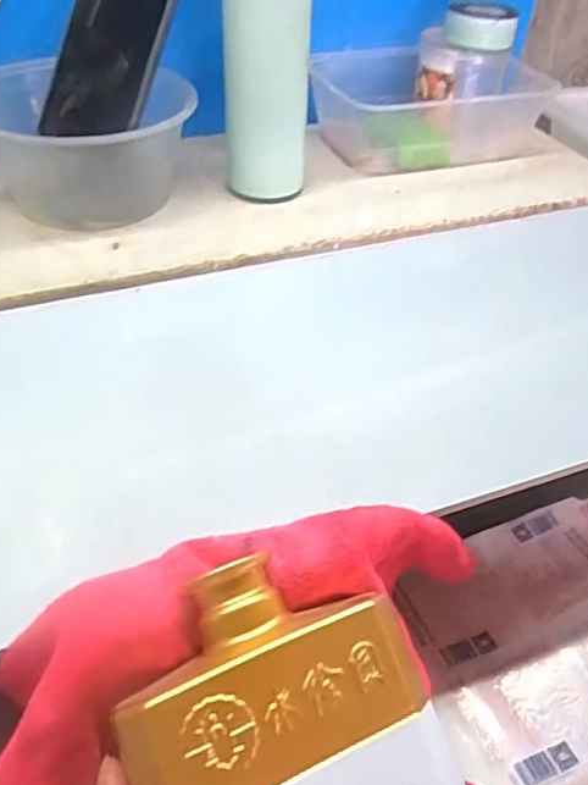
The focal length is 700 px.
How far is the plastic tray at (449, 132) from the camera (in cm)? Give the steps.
Edges: (314, 109), (560, 88)
True size ≈ 23.8 cm
Apparent size = √((560 - 314)² + (109 - 88)²) = 247 px
Distance from the camera = focal length · true size / apparent size = 700 · 23.8 / 247 = 67.4 cm
